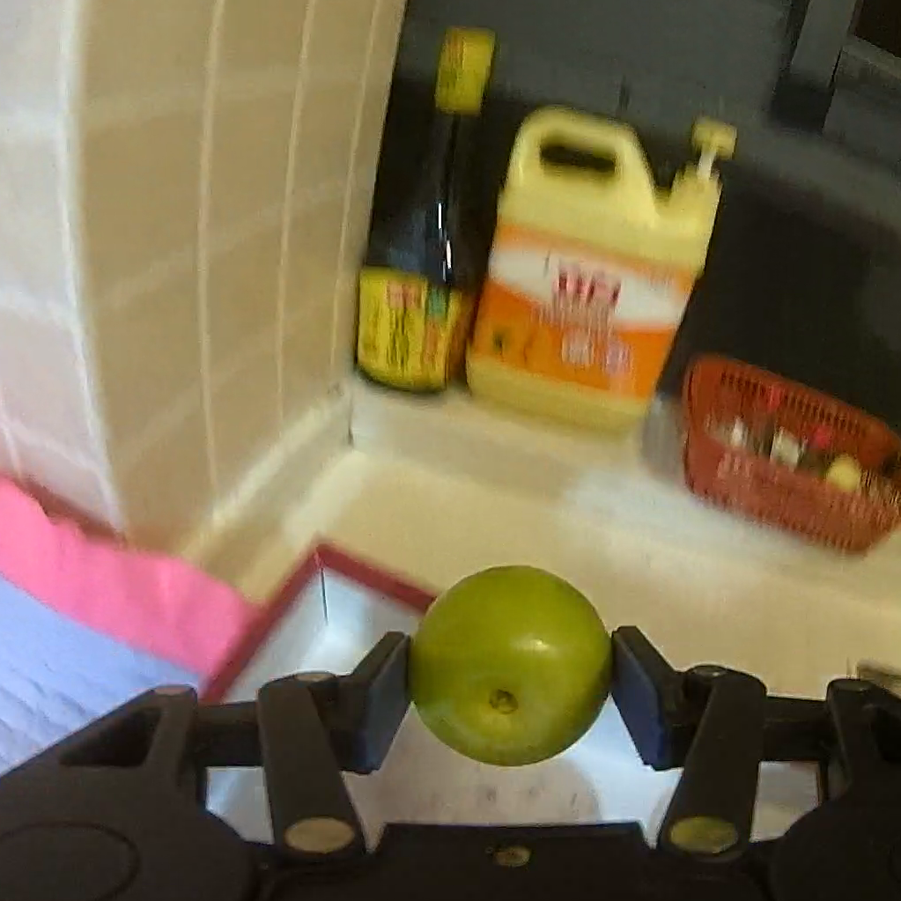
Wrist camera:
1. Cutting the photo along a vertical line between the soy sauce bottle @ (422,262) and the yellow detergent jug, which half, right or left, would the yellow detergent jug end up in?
right
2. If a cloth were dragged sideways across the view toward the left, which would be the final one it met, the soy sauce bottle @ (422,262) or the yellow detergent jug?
the soy sauce bottle
